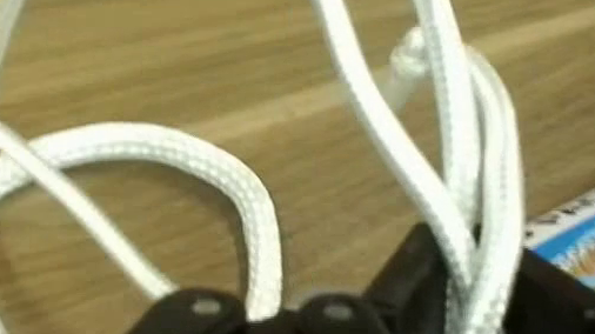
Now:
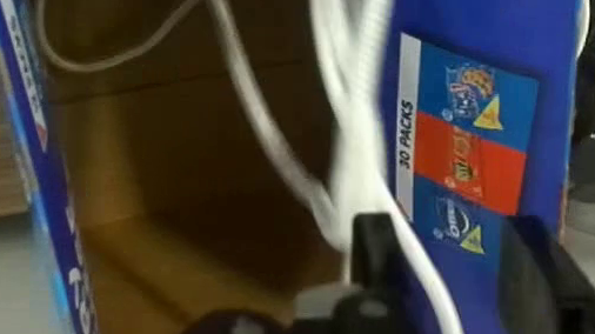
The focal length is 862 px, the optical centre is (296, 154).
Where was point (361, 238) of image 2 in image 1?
on the gripper
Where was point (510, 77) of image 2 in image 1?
out of view
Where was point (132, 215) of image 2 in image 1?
out of view
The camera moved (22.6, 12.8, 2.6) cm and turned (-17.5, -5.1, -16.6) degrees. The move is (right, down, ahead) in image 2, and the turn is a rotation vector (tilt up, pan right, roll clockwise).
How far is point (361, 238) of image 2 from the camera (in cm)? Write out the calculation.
Match in image 1: it moves with the camera, so can't triangulate
Estimated depth: about 15.4 cm
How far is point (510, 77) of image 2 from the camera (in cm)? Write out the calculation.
Match in image 1: out of view, so can't triangulate
Estimated depth: about 26.8 cm
